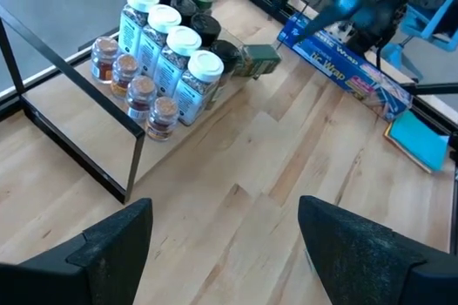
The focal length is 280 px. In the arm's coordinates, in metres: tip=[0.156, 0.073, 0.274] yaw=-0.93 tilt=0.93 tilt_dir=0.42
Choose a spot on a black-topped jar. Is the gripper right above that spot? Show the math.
Black-topped jar: pixel (205, 25)
Spot straight below the gripper: (140, 292)
Gap right in the picture: about 0.041 m
Gap up in the picture: about 0.323 m
Picture right, in the arm's axes = (cos(yaw), sin(yaw)) = (cos(-0.93), sin(-0.93)) = (0.598, -0.802)
Picture up, in the arm's axes = (-sin(yaw), cos(yaw)) = (0.802, 0.598)
Move = gap right * picture right + gap up * picture up = 0.041 * (0.598, -0.802) + 0.323 * (0.802, 0.598) = (0.284, 0.160) m
Target = tip + move = (0.156, 0.073) + (0.284, 0.160) = (0.440, 0.233) m
Length of the move = sqrt(0.284^2 + 0.160^2) = 0.326 m
Lined up (within 0.02 m)? 0.326 >= 0.02, so no
